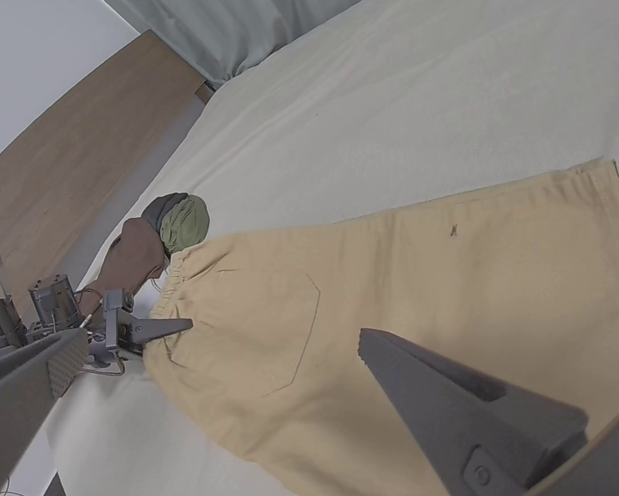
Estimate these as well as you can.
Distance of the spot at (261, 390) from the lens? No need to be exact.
Around 25 cm
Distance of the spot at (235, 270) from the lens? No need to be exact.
Around 35 cm
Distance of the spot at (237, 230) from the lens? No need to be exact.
Around 45 cm
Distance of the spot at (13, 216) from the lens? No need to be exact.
Around 61 cm
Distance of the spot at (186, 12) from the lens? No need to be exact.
Around 95 cm
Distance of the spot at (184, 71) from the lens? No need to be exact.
Around 115 cm
